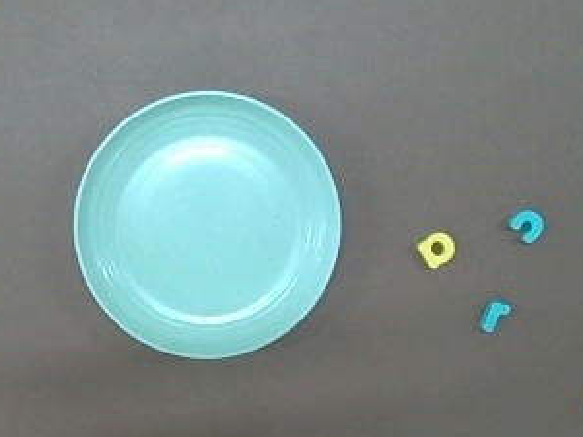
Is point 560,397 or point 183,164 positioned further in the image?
point 560,397

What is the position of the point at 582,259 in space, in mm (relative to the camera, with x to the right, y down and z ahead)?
(225, 34, 622)

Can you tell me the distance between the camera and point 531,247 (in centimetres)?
61.6

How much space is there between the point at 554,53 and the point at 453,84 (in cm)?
7.8

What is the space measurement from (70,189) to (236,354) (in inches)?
7.03

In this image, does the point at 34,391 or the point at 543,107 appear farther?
the point at 543,107

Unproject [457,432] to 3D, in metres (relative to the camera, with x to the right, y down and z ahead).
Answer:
(0.135, 0.175, 0.618)

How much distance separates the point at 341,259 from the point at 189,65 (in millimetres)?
187

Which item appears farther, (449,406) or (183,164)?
(449,406)

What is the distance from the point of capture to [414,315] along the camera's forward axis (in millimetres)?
607

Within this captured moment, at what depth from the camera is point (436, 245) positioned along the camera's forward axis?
1.980ft

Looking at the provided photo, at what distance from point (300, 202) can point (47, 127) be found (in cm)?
19.9

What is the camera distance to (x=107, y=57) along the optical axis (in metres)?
0.565

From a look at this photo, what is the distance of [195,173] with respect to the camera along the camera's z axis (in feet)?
1.874

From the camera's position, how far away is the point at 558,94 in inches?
24.03

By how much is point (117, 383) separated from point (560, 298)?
1.175ft

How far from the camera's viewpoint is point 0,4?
0.552 metres

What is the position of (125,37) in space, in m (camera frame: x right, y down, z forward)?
(-0.124, -0.133, 0.565)

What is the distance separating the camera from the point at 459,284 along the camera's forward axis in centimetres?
61.1

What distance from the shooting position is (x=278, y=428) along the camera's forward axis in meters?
0.599
